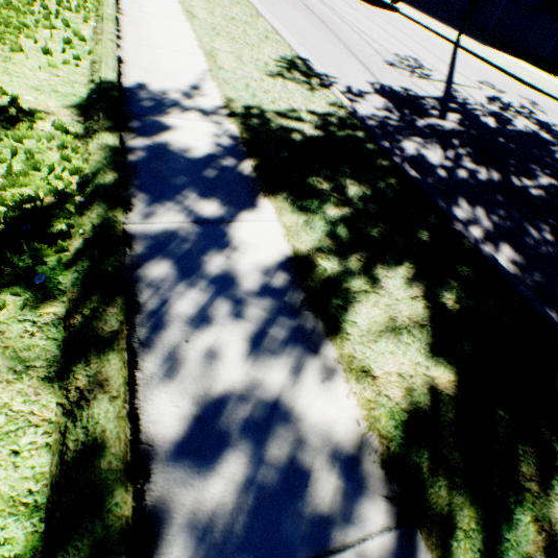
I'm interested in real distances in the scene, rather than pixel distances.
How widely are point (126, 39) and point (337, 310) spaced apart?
5355 millimetres

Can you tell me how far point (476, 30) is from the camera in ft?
64.3

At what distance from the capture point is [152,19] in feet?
20.3

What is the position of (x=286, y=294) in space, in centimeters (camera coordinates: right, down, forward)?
(6, 12, 232)

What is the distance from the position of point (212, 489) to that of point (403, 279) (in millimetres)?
2036

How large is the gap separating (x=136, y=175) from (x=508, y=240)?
394cm

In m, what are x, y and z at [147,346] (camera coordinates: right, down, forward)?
(-0.72, 0.38, 1.86)

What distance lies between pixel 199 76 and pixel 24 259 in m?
3.72

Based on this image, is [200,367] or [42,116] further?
[42,116]

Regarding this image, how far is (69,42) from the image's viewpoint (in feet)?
15.7

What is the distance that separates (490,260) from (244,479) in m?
2.98

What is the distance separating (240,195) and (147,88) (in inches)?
88.2

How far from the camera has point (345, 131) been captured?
458cm

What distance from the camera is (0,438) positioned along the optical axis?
1522 mm

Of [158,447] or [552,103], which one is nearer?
[158,447]

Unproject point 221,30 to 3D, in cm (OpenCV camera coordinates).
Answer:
(-105, -465, 667)

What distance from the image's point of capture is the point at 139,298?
6.78ft

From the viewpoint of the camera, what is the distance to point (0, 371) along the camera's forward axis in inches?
67.8

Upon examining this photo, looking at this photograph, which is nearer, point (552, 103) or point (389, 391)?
point (389, 391)

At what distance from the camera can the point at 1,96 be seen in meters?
3.51

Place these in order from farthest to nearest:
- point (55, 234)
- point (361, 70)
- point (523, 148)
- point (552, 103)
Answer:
point (552, 103)
point (361, 70)
point (523, 148)
point (55, 234)

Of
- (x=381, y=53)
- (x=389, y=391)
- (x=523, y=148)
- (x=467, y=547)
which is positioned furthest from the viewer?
(x=381, y=53)

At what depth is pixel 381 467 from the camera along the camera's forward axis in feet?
5.32
